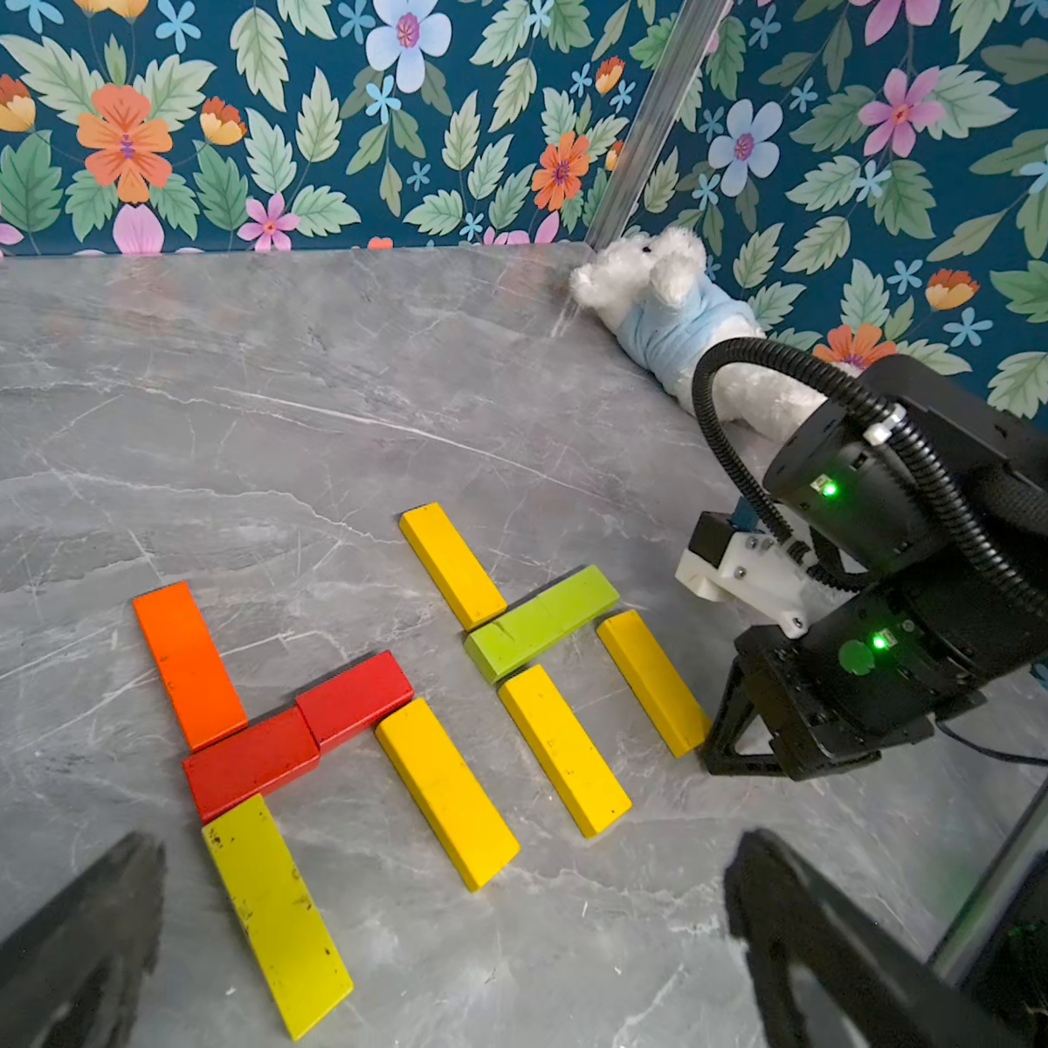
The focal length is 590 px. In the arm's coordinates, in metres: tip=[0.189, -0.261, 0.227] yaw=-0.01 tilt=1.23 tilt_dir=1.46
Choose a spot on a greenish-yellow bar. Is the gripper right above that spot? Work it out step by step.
Greenish-yellow bar: pixel (278, 911)
Where the gripper would land: (320, 1005)
Gap right in the image ≈ -0.023 m
Gap up in the image ≈ 0.030 m
Image right, in the arm's axes = (cos(yaw), sin(yaw)) = (cos(-0.01), sin(-0.01)) = (1.000, -0.010)
Image up, in the arm's axes = (-sin(yaw), cos(yaw)) = (0.010, 1.000)
Move = gap right · image right + gap up · image up = -0.023 · (1.000, -0.010) + 0.030 · (0.010, 1.000) = (-0.023, 0.030) m
Goal = tip + move = (0.189, -0.261) + (-0.023, 0.030) = (0.166, -0.231) m
Length of the move = √((-0.023)² + 0.030²) = 0.038 m
Lined up (within 0.02 m)? 0.038 ≥ 0.02, so no
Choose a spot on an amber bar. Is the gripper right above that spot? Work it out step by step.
Amber bar: pixel (446, 791)
Where the gripper would land: (320, 1005)
Gap right in the image ≈ 0.051 m
Gap up in the image ≈ 0.085 m
Image right, in the arm's axes = (cos(yaw), sin(yaw)) = (cos(-0.01), sin(-0.01)) = (1.000, -0.010)
Image up, in the arm's axes = (-sin(yaw), cos(yaw)) = (0.010, 1.000)
Move = gap right · image right + gap up · image up = 0.051 · (1.000, -0.010) + 0.085 · (0.010, 1.000) = (0.052, 0.084) m
Goal = tip + move = (0.189, -0.261) + (0.052, 0.084) = (0.241, -0.177) m
Length of the move = √(0.052² + 0.084²) = 0.099 m
Lined up (within 0.02 m)? 0.099 ≥ 0.02, so no
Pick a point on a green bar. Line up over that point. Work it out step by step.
Green bar: pixel (541, 622)
Where the gripper would land: (320, 1005)
Gap right in the image ≈ 0.113 m
Gap up in the image ≈ 0.192 m
Image right, in the arm's axes = (cos(yaw), sin(yaw)) = (cos(-0.01), sin(-0.01)) = (1.000, -0.010)
Image up, in the arm's axes = (-sin(yaw), cos(yaw)) = (0.010, 1.000)
Move = gap right · image right + gap up · image up = 0.113 · (1.000, -0.010) + 0.192 · (0.010, 1.000) = (0.115, 0.191) m
Goal = tip + move = (0.189, -0.261) + (0.115, 0.191) = (0.304, -0.070) m
Length of the move = √(0.115² + 0.191²) = 0.223 m
Already lined up (within 0.02 m)? 0.223 ≥ 0.02, so no
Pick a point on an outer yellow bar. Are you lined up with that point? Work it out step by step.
Outer yellow bar: pixel (652, 680)
Where the gripper would land: (320, 1005)
Gap right in the image ≈ 0.190 m
Gap up in the image ≈ 0.164 m
Image right, in the arm's axes = (cos(yaw), sin(yaw)) = (cos(-0.01), sin(-0.01)) = (1.000, -0.010)
Image up, in the arm's axes = (-sin(yaw), cos(yaw)) = (0.010, 1.000)
Move = gap right · image right + gap up · image up = 0.190 · (1.000, -0.010) + 0.164 · (0.010, 1.000) = (0.192, 0.162) m
Goal = tip + move = (0.189, -0.261) + (0.192, 0.162) = (0.381, -0.099) m
Length of the move = √(0.192² + 0.162²) = 0.251 m
Lined up (within 0.02 m)? 0.251 ≥ 0.02, so no
